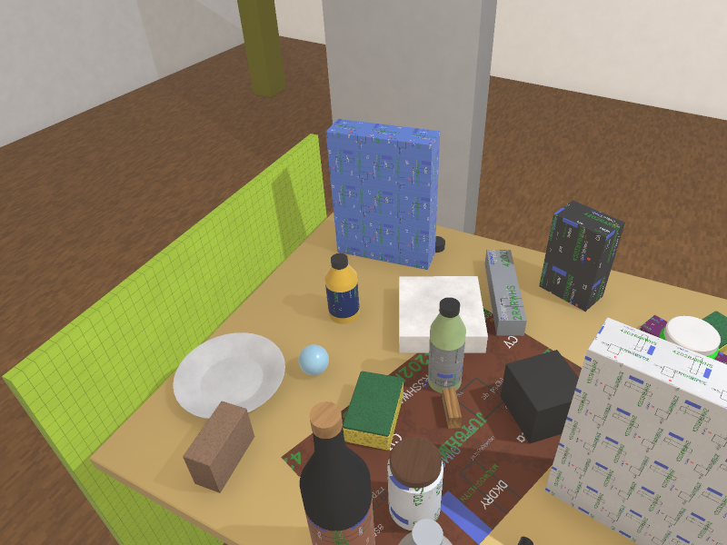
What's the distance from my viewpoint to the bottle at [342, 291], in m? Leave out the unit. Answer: 0.998
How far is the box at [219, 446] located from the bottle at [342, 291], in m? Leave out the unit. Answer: 0.341
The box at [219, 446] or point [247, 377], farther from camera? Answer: point [247, 377]
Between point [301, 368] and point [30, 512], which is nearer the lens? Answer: point [301, 368]
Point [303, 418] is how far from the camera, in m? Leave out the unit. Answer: 0.894
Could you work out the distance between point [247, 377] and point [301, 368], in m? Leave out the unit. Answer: 0.095
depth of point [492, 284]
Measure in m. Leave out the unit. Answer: 1.061
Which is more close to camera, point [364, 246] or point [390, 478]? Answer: point [390, 478]
